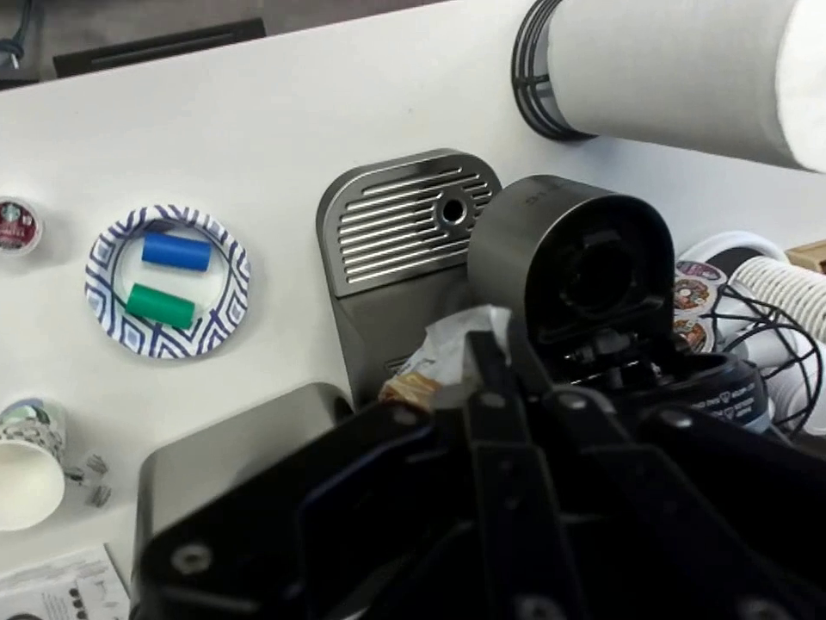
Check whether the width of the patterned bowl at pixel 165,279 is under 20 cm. Yes
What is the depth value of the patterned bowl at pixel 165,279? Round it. That's 0.63 m.
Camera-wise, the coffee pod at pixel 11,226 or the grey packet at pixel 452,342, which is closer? the grey packet
